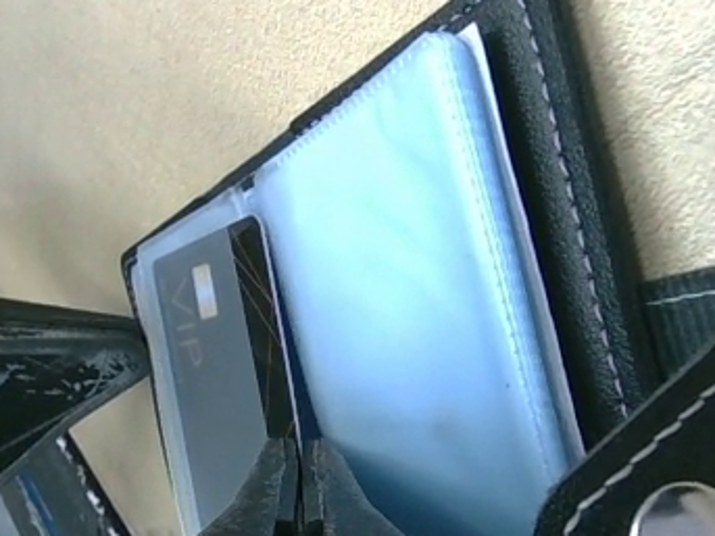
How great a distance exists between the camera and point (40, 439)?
0.207 metres

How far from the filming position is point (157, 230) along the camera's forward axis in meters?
0.193

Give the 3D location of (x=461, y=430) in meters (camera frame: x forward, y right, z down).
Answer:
(0.118, 0.015, 0.024)

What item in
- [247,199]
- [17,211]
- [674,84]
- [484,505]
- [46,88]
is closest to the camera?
[674,84]

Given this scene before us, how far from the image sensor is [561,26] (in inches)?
3.93

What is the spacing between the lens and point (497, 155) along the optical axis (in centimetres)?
10.9

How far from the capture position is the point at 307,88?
5.79 inches

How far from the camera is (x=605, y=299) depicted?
9.9 cm

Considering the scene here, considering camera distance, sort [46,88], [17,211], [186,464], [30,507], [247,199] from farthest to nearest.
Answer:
[30,507] > [17,211] > [46,88] > [186,464] > [247,199]

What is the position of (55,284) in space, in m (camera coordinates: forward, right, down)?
(0.290, -0.109, 0.006)

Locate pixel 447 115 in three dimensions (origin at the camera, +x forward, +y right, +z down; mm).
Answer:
(112, 12, -20)

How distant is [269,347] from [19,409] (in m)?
0.088

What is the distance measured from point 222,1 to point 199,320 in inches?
2.54

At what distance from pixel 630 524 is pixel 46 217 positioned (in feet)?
0.825

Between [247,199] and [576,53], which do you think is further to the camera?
[247,199]

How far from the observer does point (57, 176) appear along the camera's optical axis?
263mm

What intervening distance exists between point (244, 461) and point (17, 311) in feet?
0.252

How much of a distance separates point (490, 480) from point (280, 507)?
0.101ft

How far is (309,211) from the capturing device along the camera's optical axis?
0.142 meters

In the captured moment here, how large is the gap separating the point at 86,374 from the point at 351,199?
0.346 feet

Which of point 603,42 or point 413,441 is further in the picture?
point 413,441

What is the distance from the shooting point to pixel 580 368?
0.104 meters

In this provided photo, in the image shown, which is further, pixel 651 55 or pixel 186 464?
pixel 186 464
